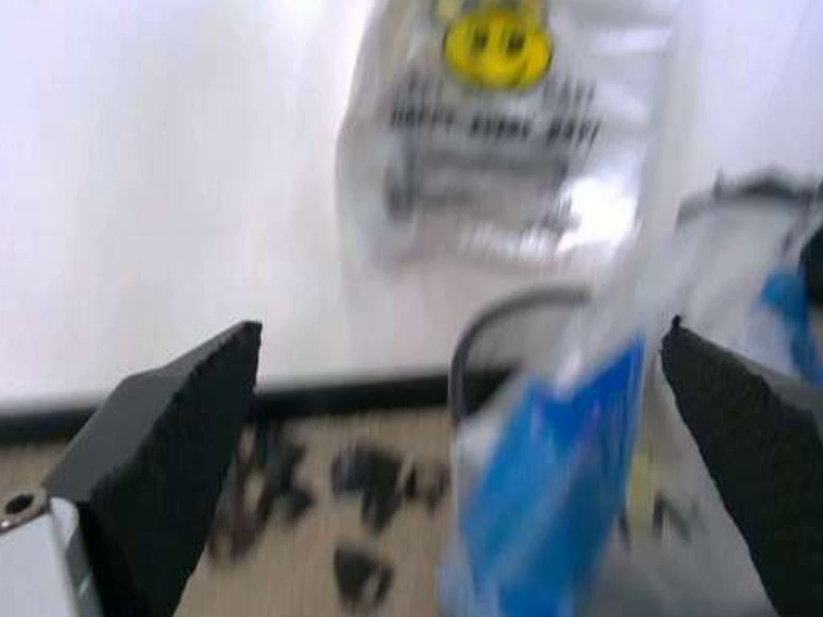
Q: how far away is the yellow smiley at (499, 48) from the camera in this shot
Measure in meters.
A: 0.491 m.
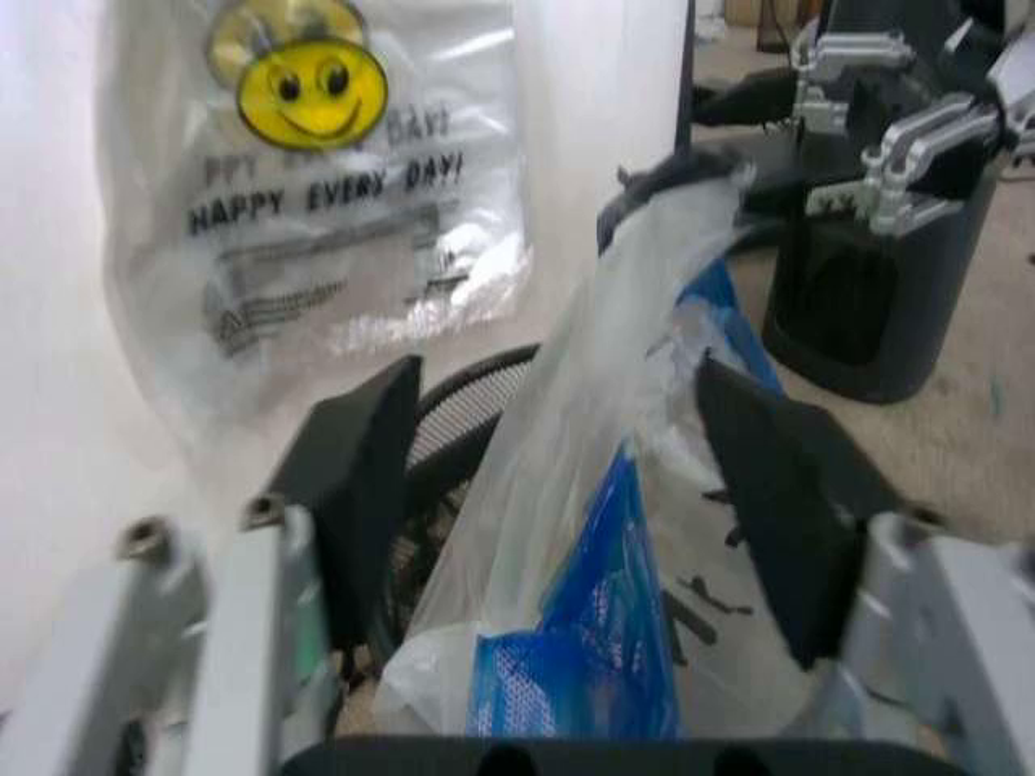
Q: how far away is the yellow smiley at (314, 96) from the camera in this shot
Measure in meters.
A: 0.384 m.
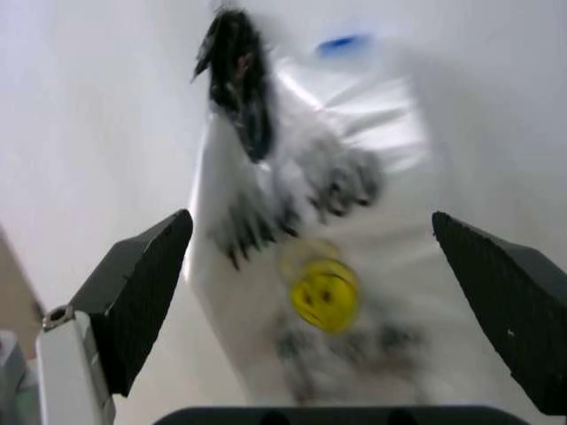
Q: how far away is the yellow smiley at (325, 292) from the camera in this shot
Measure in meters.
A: 0.346 m.
